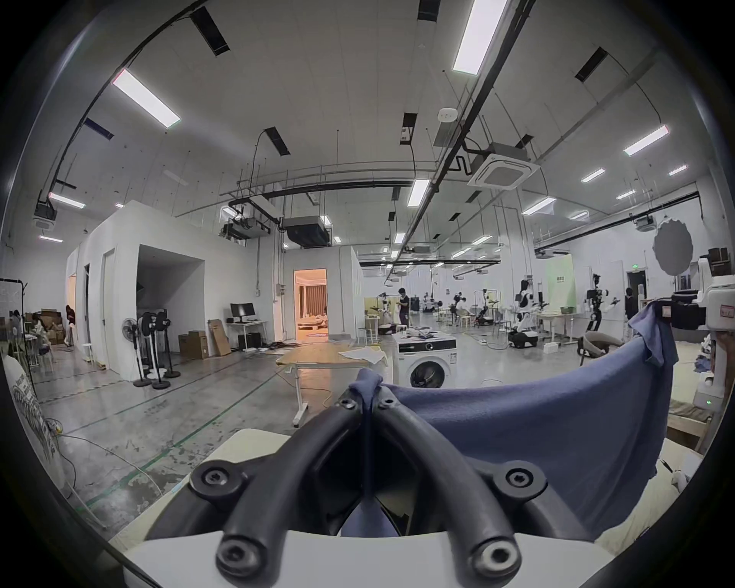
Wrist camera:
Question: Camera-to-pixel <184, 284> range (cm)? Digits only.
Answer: 416

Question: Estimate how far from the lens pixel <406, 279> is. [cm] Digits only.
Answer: 856

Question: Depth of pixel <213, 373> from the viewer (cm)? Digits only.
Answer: 313

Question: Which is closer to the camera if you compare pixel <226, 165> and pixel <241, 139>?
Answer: pixel <241, 139>

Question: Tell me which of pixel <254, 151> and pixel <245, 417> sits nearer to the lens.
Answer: pixel <245, 417>

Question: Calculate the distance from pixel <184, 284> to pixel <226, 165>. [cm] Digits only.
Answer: 362

